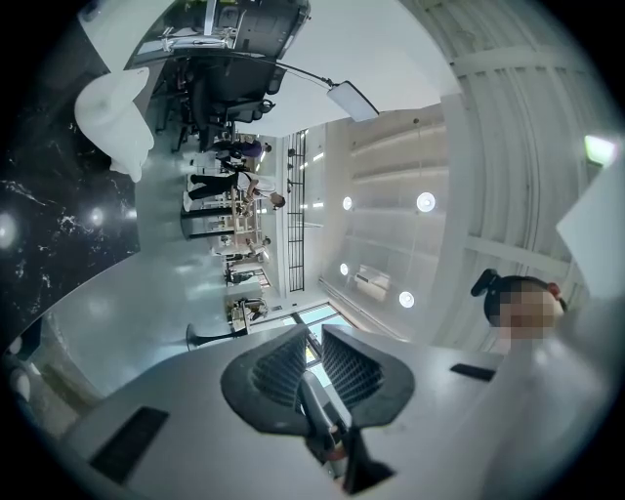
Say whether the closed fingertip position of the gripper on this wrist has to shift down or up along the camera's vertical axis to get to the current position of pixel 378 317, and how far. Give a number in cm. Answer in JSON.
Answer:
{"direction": "down", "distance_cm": 225.5}

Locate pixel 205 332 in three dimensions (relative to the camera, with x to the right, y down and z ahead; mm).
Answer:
(-1798, 1304, 1907)

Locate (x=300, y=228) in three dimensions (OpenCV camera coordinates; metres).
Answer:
(-0.694, -1.105, 6.499)

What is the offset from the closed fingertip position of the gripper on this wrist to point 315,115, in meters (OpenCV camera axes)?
(-0.007, -2.937, 2.333)

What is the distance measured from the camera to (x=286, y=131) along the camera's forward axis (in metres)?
3.22

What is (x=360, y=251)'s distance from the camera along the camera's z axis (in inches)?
249.17

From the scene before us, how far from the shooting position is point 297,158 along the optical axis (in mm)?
6004

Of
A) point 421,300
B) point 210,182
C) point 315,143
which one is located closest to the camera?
point 210,182

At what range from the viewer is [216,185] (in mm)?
1824

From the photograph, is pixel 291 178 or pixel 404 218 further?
pixel 291 178

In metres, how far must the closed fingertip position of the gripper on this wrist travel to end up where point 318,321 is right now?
6.09

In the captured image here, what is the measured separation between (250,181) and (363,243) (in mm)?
5199

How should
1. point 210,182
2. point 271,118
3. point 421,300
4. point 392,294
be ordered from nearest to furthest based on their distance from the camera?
point 210,182 → point 271,118 → point 421,300 → point 392,294

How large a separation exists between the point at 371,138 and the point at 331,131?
6.271 feet

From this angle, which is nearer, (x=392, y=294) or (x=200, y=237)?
(x=200, y=237)

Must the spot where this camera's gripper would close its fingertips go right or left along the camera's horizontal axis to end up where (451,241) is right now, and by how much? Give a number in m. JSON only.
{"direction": "right", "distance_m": 1.237}

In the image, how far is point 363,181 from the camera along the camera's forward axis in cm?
594.2

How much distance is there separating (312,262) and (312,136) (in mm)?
6047

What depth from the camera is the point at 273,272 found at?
687.9 cm

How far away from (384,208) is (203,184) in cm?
559.6

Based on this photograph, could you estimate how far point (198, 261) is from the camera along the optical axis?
245.4cm

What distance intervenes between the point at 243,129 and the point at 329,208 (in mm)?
4619

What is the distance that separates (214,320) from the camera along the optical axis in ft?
8.77

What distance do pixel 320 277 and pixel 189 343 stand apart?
6482 mm

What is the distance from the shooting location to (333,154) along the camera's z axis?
6.00 meters

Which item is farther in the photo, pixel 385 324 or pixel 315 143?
pixel 315 143

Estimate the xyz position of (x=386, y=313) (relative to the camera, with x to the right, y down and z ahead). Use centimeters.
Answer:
(260.6, 227.4, 495.4)
